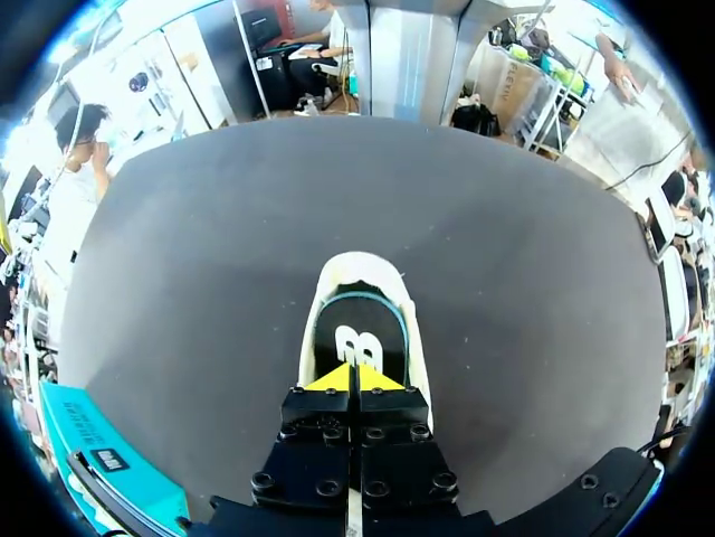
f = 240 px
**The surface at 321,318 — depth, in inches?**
about 5.3 inches

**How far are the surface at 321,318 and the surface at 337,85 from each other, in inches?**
about 83.4 inches

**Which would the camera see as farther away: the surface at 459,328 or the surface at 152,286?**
the surface at 152,286

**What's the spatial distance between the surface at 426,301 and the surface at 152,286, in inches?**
about 14.8 inches

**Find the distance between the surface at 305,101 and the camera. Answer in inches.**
about 59.0 inches

